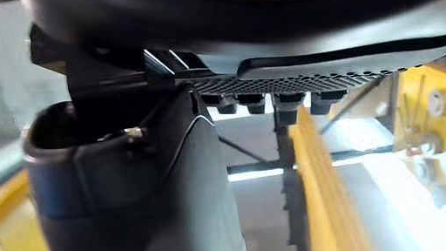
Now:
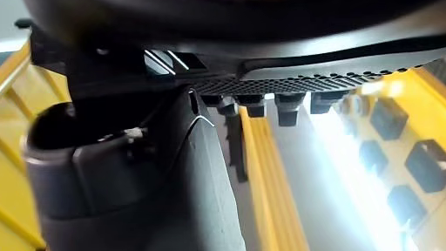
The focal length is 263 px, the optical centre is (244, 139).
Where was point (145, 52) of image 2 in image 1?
on the gripper
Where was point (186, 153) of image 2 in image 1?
on the gripper
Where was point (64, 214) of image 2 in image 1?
on the gripper
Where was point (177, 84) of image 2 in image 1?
on the gripper
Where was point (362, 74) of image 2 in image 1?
on the gripper
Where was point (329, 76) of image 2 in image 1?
on the gripper
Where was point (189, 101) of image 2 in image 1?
on the gripper
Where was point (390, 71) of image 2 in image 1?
on the gripper
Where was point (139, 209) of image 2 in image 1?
on the gripper
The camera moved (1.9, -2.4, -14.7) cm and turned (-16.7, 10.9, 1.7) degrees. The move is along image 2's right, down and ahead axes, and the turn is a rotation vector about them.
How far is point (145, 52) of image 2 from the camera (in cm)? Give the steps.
Same point in image 1: it moves with the camera, so can't triangulate
Depth ≈ 6.1 cm
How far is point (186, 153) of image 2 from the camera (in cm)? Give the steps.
Same point in image 1: it moves with the camera, so can't triangulate
Depth ≈ 6.3 cm
